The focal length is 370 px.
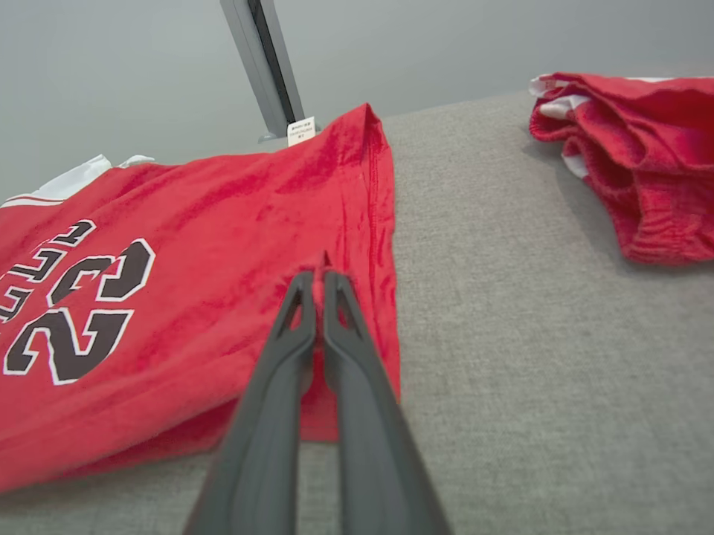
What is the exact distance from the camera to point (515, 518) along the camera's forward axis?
0.378 feet

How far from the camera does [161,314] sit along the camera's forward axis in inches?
7.30

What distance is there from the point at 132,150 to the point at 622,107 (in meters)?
0.730

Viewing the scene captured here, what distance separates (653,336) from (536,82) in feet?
0.569

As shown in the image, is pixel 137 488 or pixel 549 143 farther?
pixel 549 143

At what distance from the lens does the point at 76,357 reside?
0.176 meters

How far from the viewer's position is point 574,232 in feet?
0.615

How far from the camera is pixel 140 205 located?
0.868ft

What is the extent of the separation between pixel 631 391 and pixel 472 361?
5.3 centimetres

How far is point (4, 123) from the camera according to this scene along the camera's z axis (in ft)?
1.940

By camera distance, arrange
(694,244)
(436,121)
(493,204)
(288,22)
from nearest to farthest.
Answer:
(694,244)
(493,204)
(436,121)
(288,22)

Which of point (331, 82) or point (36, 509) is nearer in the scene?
point (36, 509)

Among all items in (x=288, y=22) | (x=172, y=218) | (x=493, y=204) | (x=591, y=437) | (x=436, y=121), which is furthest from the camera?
(x=288, y=22)

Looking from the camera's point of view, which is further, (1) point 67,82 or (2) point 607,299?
(1) point 67,82

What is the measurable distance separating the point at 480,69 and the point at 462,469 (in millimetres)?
605

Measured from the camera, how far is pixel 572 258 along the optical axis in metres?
0.177

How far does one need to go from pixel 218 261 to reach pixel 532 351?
16.5 cm

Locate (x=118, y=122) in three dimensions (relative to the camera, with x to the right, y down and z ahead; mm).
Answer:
(-423, -258, 604)

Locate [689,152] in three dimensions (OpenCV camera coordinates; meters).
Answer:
(0.122, -0.042, 0.139)

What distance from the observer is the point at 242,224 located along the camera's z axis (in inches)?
9.04

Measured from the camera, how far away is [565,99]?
20.7cm

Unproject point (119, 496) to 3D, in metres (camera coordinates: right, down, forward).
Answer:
(-0.093, 0.090, 0.133)
